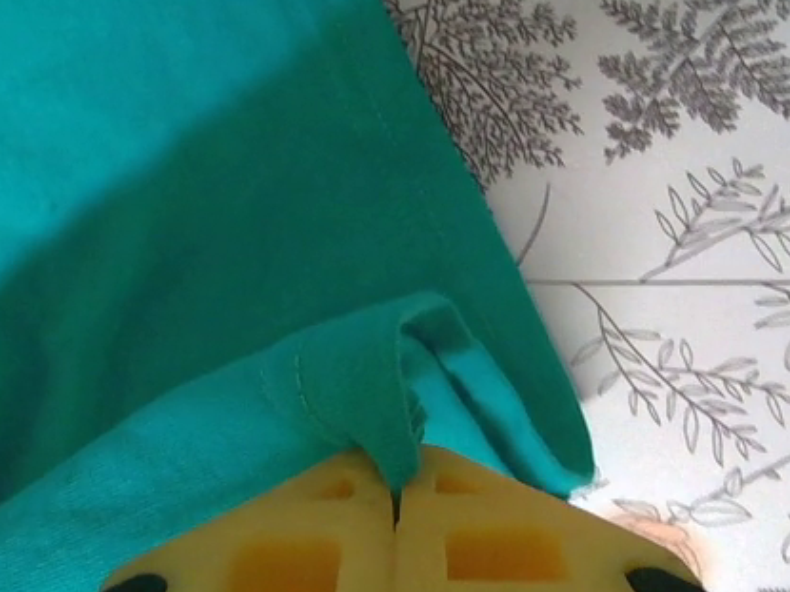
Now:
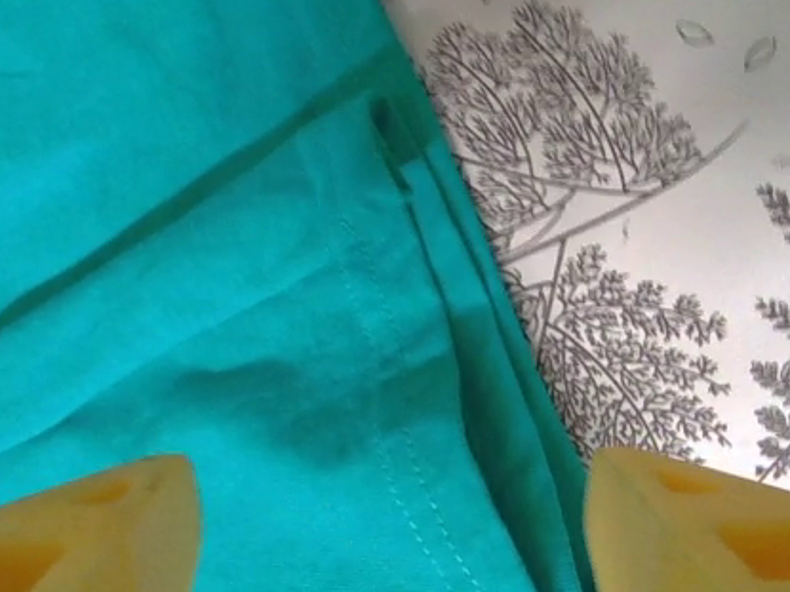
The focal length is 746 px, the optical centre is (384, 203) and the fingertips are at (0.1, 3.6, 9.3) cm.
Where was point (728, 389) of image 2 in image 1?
[579, 83]
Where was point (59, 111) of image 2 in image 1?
out of view
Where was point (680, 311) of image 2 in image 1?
[537, 18]
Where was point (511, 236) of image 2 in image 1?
out of view
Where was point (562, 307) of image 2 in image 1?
[436, 26]
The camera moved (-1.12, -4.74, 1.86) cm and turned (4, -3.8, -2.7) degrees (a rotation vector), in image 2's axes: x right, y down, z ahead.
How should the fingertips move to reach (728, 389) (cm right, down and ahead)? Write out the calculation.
In image 1: (579, 83)
Lens distortion: small
With the camera's turn undone = (579, 83) rotated by (-4, 3.8, 2.7) degrees = (635, 145)
Parallax in y = 145 - 389 = -244 px
Pixels from centre = 145 - 203 = -58 px
Depth = (focal length * move down - pixels from centre * move ahead) / parallax = (746 * (-4.74) - (-58) * 1.86) / (-244) = (-3536.04 - (-107.88)) / (-244) = -3428.16 / (-244) = 14.0 cm
Right of the camera = (x - centre x) * depth / focal length = (728 - 384) * 14.0 / 746 = 6.5 cm
Down from the camera = (y - centre y) * depth / focal length = (389 - 203) * 14.0 / 746 = 3.5 cm
Offset = (right, down, depth) - fingertips = (6.5, 3.5, 14.0) - (0.1, 3.6, 9.3) = (6.4, -0.1, 4.7) cm
If I closed now, would that point be between the fingertips? no
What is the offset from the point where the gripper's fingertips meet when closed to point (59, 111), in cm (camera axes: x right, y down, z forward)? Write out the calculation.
In image 1: out of view, so can't triangulate
Depth by eye: about 18.3 cm
Right of the camera = (x - centre x) * depth / focal length = (59 - 384) * 18.3 / 746 = -8.0 cm
Down from the camera = (y - centre y) * depth / focal length = (111 - 203) * 18.3 / 746 = -2.3 cm
Offset = (right, down, depth) - fingertips = (-8.0, -2.3, 18.3) - (0.1, 3.6, 9.3) = (-8.1, -5.9, 9.0) cm
If I closed now, would that point be between the fingertips? no
